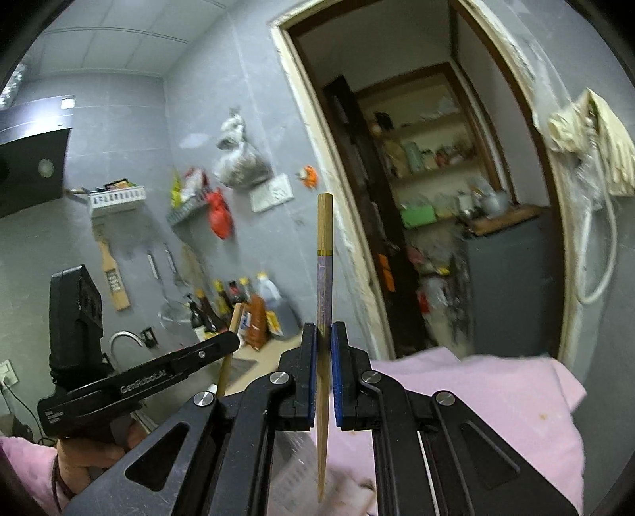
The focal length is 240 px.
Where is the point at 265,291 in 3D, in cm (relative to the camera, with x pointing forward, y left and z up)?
(84.3, 18.9, -8.3)

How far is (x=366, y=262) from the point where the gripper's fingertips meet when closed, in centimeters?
64.5

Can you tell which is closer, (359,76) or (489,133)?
(489,133)

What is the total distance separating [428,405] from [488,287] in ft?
3.504

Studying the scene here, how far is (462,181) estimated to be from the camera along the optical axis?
1612 millimetres

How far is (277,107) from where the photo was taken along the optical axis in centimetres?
70.2

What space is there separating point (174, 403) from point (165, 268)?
582 mm

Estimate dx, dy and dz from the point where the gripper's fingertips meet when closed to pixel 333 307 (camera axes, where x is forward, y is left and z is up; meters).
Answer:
(0.699, -0.050, -0.100)

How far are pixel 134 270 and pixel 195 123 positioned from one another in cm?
71.9

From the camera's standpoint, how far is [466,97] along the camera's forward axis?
1.236m

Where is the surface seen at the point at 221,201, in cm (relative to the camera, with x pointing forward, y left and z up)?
(88.3, 38.4, 26.3)

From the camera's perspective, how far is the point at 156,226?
919mm

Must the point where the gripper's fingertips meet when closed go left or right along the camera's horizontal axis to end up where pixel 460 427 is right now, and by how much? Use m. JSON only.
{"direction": "right", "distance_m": 0.040}

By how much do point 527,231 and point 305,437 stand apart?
1.092 m

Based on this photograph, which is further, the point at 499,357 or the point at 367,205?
the point at 367,205

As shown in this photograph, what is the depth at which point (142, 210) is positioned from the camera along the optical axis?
85.9 cm

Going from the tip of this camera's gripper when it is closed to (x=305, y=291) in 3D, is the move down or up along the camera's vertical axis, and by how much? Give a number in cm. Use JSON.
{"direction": "down", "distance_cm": 4.7}

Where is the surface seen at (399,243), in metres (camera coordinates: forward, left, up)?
(1.496, -0.513, 0.153)

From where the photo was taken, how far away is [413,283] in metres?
1.525

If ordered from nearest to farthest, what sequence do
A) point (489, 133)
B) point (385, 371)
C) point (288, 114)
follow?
point (385, 371) < point (288, 114) < point (489, 133)

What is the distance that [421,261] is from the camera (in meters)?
1.808

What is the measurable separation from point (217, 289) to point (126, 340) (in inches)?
18.54

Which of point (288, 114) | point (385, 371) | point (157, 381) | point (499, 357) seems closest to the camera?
point (157, 381)

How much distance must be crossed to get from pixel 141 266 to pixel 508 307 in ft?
5.292

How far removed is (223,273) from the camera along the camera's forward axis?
3.409ft

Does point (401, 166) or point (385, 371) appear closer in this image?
point (385, 371)

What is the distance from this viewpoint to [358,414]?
66 millimetres
